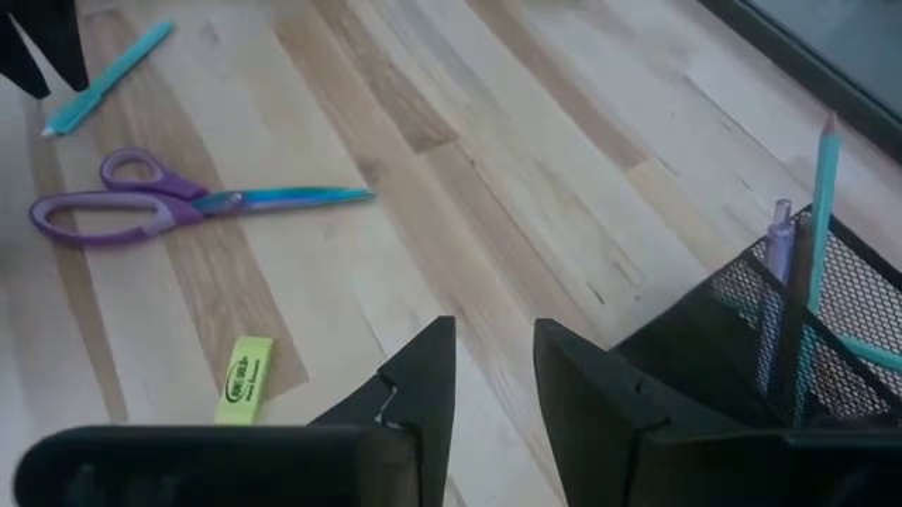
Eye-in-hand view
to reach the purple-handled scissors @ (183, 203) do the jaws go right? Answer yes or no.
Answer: No
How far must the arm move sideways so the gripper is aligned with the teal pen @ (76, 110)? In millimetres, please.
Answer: 285 to the left
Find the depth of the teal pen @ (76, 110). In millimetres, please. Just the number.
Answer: 329
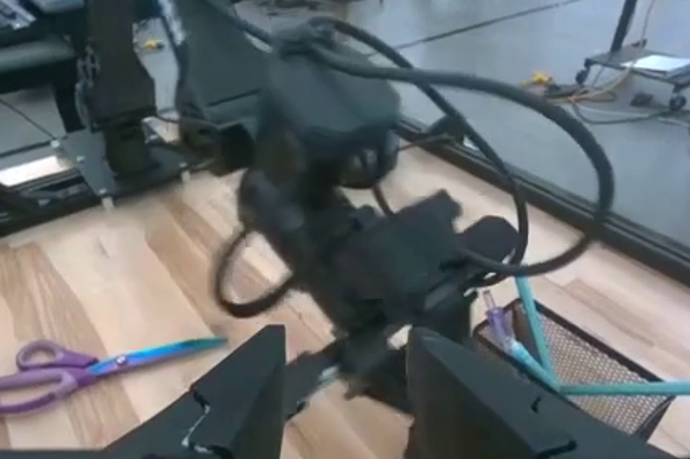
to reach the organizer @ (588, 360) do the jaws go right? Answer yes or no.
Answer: Yes
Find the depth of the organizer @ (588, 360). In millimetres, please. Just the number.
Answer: 325
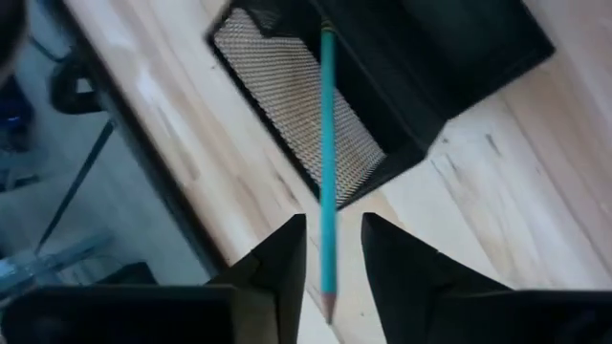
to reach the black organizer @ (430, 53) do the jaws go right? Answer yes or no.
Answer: Yes
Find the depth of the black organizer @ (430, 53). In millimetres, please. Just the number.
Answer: 184
